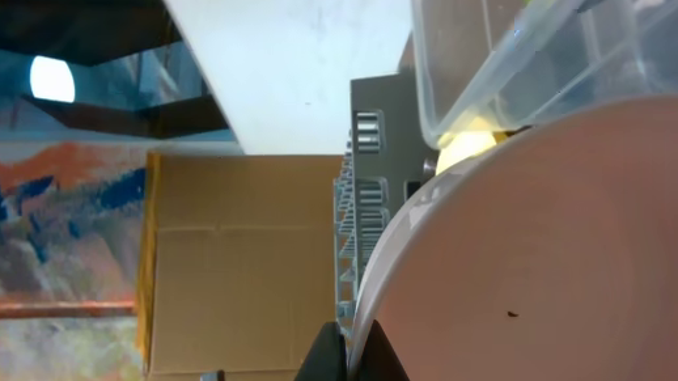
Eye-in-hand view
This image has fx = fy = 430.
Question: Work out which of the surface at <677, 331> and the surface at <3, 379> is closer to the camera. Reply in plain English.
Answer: The nearer one is the surface at <677, 331>.

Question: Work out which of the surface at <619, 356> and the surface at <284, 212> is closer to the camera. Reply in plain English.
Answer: The nearer one is the surface at <619, 356>.

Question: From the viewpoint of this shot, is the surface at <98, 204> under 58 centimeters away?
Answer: no

